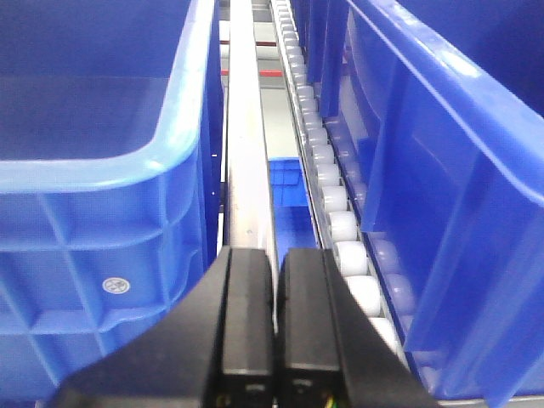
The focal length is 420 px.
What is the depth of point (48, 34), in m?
0.485
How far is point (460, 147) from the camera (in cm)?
17.9
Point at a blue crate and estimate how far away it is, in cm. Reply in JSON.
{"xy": [103, 170], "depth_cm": 13.0}
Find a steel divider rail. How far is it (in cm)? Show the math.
Location: (248, 162)
Edge pixels: (227, 147), (265, 143)
Size in pixels = √((265 - 227)² + (147 - 143)²) = 38 px
Physical size ≈ 3.6 cm
Distance from the camera = focal length · physical size / size in pixels = 420 · 3.6 / 38 = 39.8 cm
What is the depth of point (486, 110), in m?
0.151
